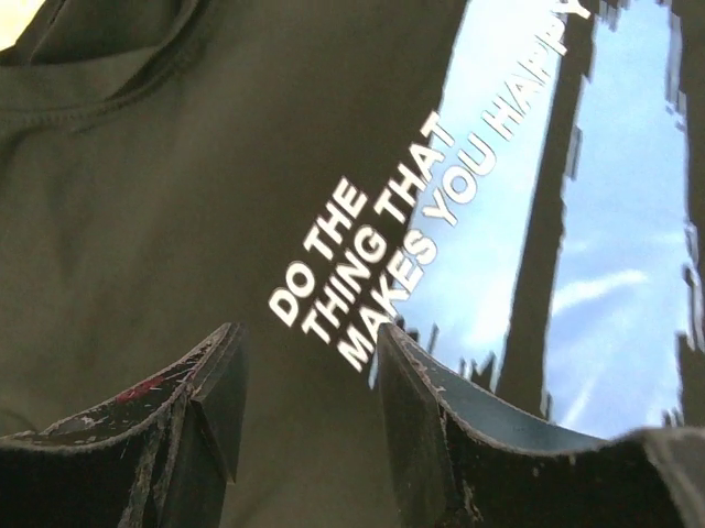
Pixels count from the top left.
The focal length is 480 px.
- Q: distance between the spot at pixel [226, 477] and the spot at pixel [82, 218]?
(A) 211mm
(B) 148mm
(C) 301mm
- (B)
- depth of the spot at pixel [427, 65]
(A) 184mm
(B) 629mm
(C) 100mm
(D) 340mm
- (A)
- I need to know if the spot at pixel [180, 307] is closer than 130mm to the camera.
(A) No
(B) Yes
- (A)
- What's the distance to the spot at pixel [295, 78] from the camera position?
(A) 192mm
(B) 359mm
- (A)
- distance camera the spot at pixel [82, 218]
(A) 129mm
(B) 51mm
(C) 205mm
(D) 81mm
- (C)
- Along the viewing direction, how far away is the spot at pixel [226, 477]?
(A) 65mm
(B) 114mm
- (B)
